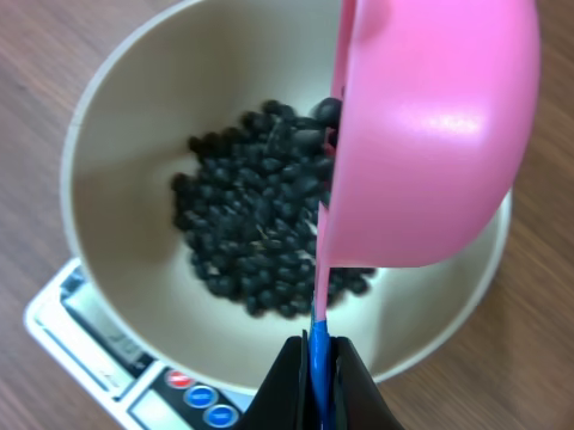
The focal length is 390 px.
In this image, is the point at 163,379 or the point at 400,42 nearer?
the point at 400,42

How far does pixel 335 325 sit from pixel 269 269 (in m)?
0.042

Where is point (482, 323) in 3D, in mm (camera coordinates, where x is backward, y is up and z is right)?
(-229, -67, 121)

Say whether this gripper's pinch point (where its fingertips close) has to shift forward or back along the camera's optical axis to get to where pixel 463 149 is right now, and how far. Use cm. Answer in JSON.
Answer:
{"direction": "back", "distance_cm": 2.6}

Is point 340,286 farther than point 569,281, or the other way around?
point 569,281

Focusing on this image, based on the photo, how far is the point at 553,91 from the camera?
26.8cm

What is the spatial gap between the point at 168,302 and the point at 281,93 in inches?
4.93

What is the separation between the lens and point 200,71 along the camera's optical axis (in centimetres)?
19.0

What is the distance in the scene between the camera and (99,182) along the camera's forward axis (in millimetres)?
162

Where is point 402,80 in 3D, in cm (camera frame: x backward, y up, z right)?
(-6.8, 2.4, 2.1)

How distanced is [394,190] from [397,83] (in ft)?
0.064

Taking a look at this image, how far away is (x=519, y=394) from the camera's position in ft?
0.716

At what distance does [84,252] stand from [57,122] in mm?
166

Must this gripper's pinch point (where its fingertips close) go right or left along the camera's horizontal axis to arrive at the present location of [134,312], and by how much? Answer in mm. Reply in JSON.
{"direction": "left", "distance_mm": 62}

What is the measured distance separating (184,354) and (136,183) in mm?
85

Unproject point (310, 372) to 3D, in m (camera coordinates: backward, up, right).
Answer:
(-0.078, -0.032, 0.005)

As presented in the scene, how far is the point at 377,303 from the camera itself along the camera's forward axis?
18.6cm

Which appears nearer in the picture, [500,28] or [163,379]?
[500,28]

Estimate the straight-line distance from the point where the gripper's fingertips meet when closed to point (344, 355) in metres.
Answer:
0.017

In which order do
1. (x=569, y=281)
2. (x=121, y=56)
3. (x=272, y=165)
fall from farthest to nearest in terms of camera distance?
(x=569, y=281) > (x=272, y=165) > (x=121, y=56)

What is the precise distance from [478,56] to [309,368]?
0.224ft

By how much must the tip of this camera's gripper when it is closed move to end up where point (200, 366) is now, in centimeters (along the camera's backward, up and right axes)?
(-4.0, -1.7, -3.7)

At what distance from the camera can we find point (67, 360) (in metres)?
0.215

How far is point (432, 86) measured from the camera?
0.222 feet

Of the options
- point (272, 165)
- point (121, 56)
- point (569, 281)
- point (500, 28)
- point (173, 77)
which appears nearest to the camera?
point (500, 28)

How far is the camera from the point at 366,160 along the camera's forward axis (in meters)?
0.070

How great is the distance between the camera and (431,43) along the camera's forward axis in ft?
0.221
